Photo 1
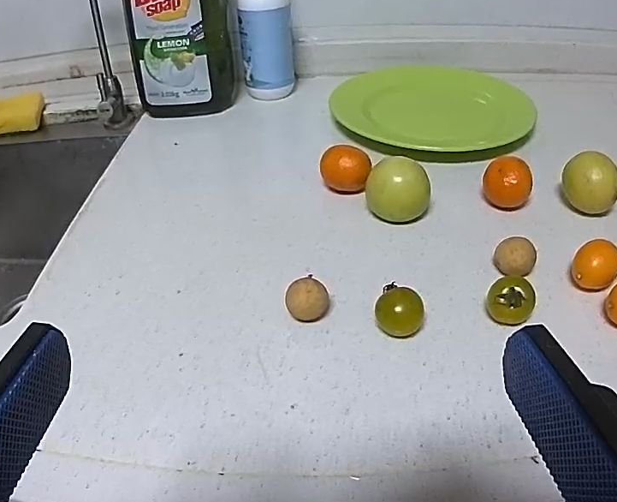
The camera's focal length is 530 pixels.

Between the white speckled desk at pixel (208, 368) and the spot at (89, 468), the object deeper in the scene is the white speckled desk at pixel (208, 368).
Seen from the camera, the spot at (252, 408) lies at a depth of 0.27 m.
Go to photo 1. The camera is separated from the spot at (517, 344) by 0.11 m.
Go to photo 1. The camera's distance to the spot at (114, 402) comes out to 0.27 m.
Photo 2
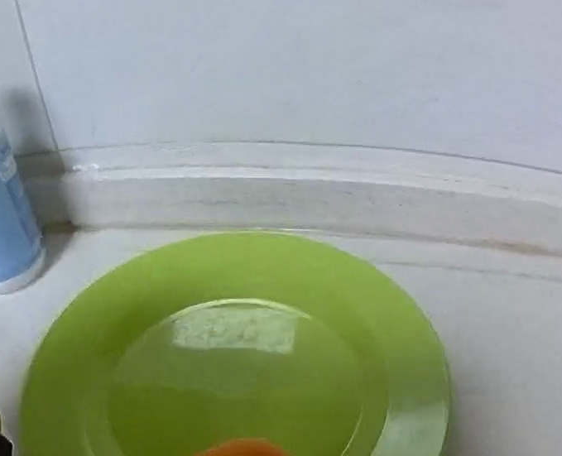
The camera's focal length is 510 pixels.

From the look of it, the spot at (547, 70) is 0.29 m from the camera.
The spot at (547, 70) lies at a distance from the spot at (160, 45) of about 0.24 m.
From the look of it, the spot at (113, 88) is 0.33 m from the camera.
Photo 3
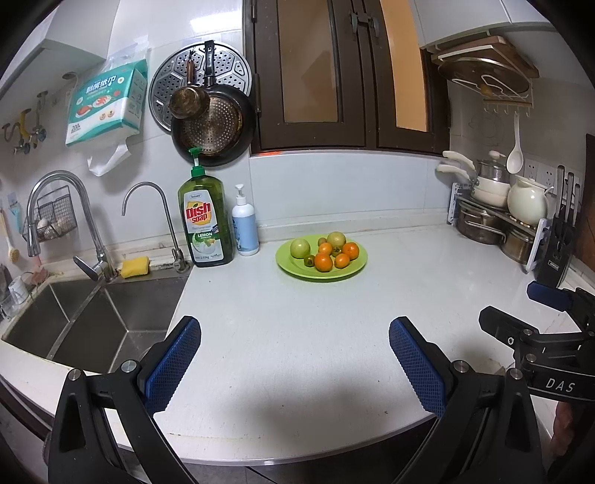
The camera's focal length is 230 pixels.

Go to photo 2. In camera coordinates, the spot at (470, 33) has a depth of 0.29 m.
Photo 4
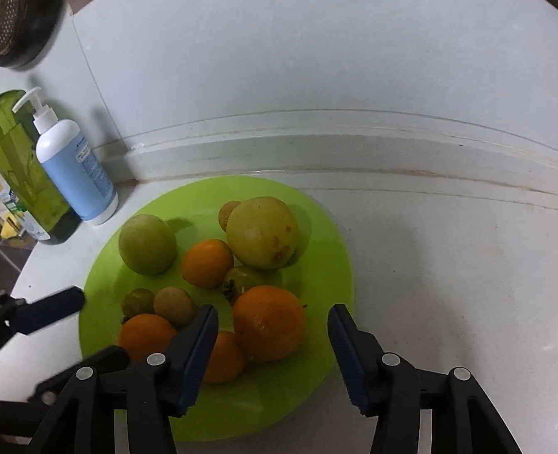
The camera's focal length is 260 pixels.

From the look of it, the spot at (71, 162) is 0.20 m from the camera.
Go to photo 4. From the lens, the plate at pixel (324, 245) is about 0.18 m away.
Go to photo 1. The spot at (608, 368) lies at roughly 0.27 m from the camera.
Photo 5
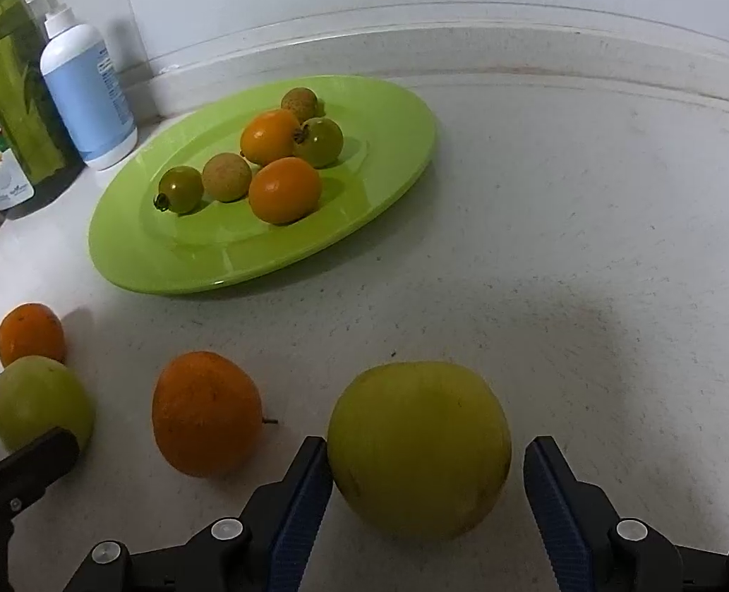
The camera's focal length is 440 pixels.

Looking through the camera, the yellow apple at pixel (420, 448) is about 0.09 m away.
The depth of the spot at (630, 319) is 0.15 m.
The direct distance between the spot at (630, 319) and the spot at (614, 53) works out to 0.28 m.
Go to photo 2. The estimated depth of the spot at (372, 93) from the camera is 0.32 m.
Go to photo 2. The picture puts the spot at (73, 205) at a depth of 0.37 m.
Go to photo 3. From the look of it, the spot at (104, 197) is 0.53 m from the camera.
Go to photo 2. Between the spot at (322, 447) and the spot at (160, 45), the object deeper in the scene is the spot at (160, 45).
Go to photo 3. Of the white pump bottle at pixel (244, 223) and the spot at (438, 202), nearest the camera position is the white pump bottle at pixel (244, 223).
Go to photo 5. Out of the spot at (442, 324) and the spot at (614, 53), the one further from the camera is the spot at (614, 53).
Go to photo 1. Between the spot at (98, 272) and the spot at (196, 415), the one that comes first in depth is the spot at (196, 415).
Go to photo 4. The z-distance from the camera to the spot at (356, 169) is 0.25 m.
